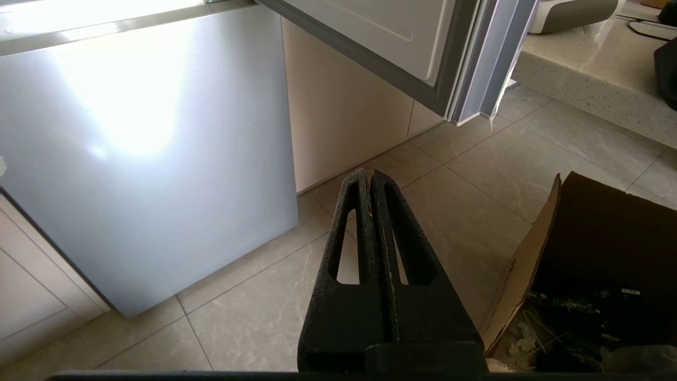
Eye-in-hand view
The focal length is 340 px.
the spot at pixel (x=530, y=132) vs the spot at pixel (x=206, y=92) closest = The spot at pixel (x=206, y=92).
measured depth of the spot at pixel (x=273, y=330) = 39.8 inches.
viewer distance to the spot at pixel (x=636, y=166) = 60.8 inches.
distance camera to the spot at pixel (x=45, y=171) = 25.6 inches.
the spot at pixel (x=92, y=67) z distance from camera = 23.8 inches.
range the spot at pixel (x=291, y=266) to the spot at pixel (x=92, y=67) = 30.7 inches.
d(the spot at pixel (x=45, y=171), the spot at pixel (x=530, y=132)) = 72.7 inches.
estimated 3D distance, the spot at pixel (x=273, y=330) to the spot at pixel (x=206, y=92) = 27.0 inches.
